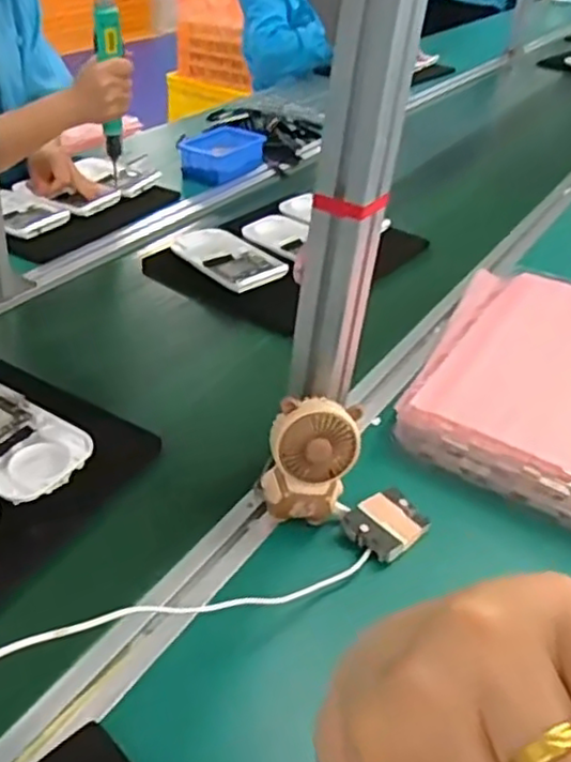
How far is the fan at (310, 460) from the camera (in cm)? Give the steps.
Edge pixels: (314, 396), (314, 525)
Physical size: about 10.3 cm
Apparent size = 525 - 396 = 129 px
Focal length: about 700 px
Distance from the camera = focal length * physical size / apparent size = 700 * 10.3 / 129 = 55.9 cm
